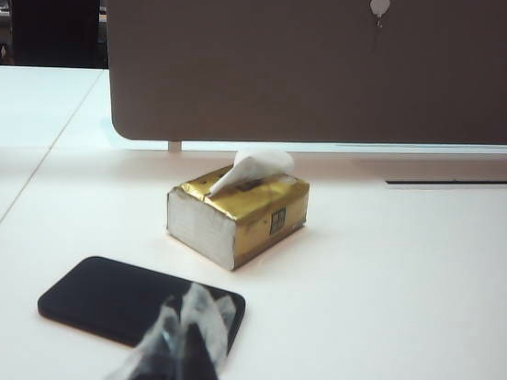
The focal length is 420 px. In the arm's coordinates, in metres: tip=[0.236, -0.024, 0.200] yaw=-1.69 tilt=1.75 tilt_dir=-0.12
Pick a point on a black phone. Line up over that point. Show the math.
Black phone: pixel (112, 299)
Going straight down, the gripper lands: below the image
Gap right in the image ≈ -0.080 m
Gap up in the image ≈ 0.219 m
Image right, in the arm's axes = (cos(yaw), sin(yaw)) = (cos(-1.69), sin(-1.69)) = (-0.119, -0.993)
Image up, in the arm's axes = (-sin(yaw), cos(yaw)) = (0.993, -0.119)
Move = gap right × image right + gap up × image up = -0.080 × (-0.119, -0.993) + 0.219 × (0.993, -0.119) = (0.227, 0.053) m
Goal = tip + move = (0.236, -0.024) + (0.227, 0.053) = (0.463, 0.029) m
Length of the move = √(0.227² + 0.053²) = 0.233 m
Lined up to begin with (within 0.02 m)? 0.233 ≥ 0.02, so no
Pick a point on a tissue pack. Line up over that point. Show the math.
Tissue pack: pixel (230, 226)
Going straight down, the gripper lands: below the image
Gap right in the image ≈ 0.019 m
Gap up in the image ≈ 0.279 m
Image right, in the arm's axes = (cos(yaw), sin(yaw)) = (cos(-1.69), sin(-1.69)) = (-0.119, -0.993)
Image up, in the arm's axes = (-sin(yaw), cos(yaw)) = (0.993, -0.119)
Move = gap right × image right + gap up × image up = 0.019 × (-0.119, -0.993) + 0.279 × (0.993, -0.119) = (0.275, -0.052) m
Goal = tip + move = (0.236, -0.024) + (0.275, -0.052) = (0.511, -0.076) m
Length of the move = √(0.275² + (-0.052)²) = 0.280 m
Lined up to begin with (within 0.02 m)? 0.280 ≥ 0.02, so no
